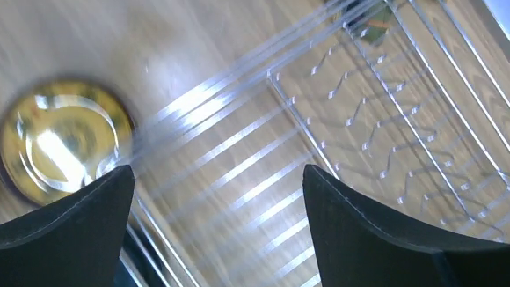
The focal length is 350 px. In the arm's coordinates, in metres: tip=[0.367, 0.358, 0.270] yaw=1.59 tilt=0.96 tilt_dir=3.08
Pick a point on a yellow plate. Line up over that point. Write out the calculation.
Yellow plate: at (63, 132)
Going straight down, the gripper lands at: (203, 164)
Gap right in the picture ≈ -0.156 m
Gap up in the picture ≈ 0.038 m
Picture right, in the arm's axes = (cos(yaw), sin(yaw)) = (cos(1.59), sin(1.59)) = (-0.019, 1.000)
Picture up, in the arm's axes = (-sin(yaw), cos(yaw)) = (-1.000, -0.019)
Move = gap right * picture right + gap up * picture up = -0.156 * (-0.019, 1.000) + 0.038 * (-1.000, -0.019) = (-0.035, -0.157) m
New position = tip + move = (0.367, 0.358) + (-0.035, -0.157) = (0.332, 0.201) m
Length of the move = sqrt((-0.035)^2 + (-0.157)^2) = 0.161 m
Already lined up (within 0.02 m)? 0.161 >= 0.02, so no
